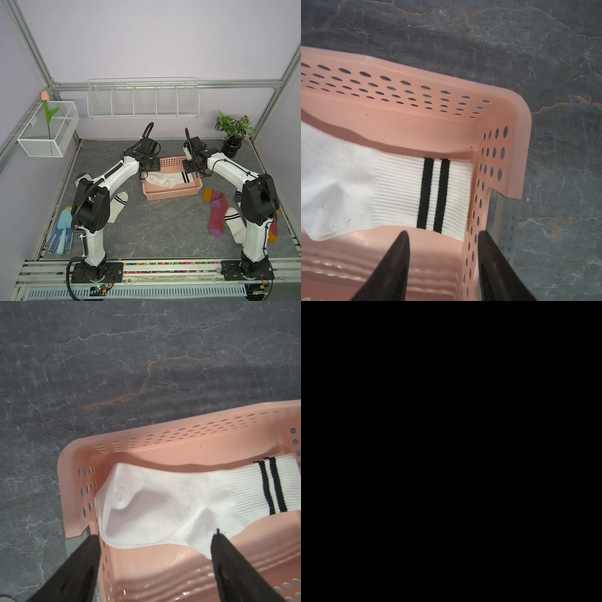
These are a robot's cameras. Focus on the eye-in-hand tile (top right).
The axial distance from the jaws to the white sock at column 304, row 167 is 79 millimetres.
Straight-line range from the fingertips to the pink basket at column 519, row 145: 72 millimetres.
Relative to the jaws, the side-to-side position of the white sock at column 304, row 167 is 139 millimetres left.
